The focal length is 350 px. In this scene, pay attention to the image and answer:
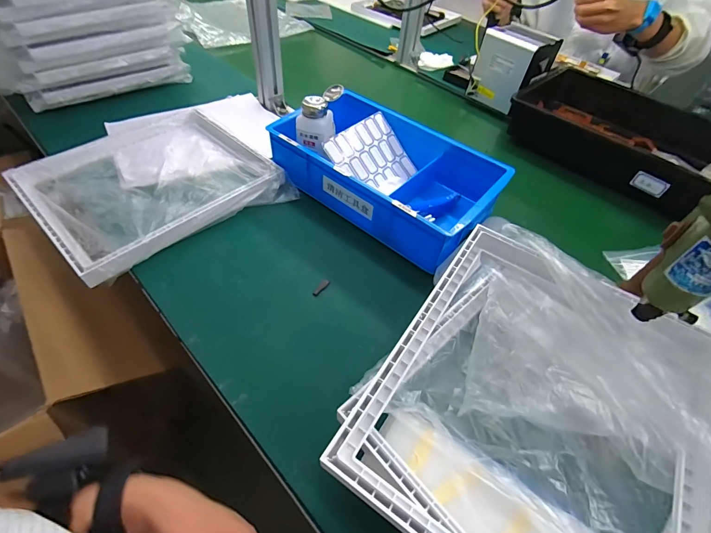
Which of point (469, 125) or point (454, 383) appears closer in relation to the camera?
point (454, 383)

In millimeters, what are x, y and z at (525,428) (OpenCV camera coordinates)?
(167, 159, 347)

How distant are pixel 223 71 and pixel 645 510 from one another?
110.3 cm

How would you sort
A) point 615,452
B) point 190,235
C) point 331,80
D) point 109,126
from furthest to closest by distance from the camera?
point 331,80 > point 109,126 > point 190,235 > point 615,452

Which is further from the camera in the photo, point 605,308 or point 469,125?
point 469,125

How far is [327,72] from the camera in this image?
1.601 metres

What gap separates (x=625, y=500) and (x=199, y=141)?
0.763 meters

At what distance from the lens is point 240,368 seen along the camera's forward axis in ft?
1.323

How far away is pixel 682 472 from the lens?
30.2cm

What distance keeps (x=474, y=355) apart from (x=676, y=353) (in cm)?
20.8

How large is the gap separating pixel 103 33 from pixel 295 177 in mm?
488

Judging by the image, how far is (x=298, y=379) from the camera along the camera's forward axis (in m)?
0.404

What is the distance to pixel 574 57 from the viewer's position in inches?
40.06

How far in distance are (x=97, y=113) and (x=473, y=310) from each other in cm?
86.7

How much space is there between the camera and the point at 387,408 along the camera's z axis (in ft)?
1.084

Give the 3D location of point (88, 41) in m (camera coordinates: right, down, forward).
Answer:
(-0.503, -0.423, 0.666)

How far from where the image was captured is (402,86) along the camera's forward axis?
3.300 ft

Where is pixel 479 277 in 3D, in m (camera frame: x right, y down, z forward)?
(0.150, 0.014, 0.426)

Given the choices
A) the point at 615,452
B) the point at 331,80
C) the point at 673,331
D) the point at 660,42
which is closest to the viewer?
the point at 615,452

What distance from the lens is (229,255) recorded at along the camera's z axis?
506 millimetres

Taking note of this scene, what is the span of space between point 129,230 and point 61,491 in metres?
0.323

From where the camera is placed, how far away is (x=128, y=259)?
468 mm

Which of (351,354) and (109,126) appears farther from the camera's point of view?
(109,126)
